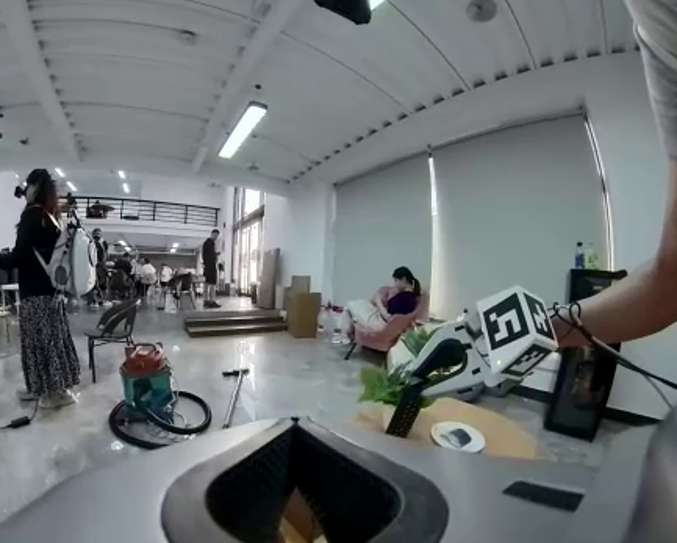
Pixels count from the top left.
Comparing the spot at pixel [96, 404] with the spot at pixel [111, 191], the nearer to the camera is the spot at pixel [96, 404].
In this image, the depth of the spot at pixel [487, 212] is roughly 236 cm.
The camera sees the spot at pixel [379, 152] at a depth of 303 cm.
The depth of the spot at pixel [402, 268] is 248 cm.
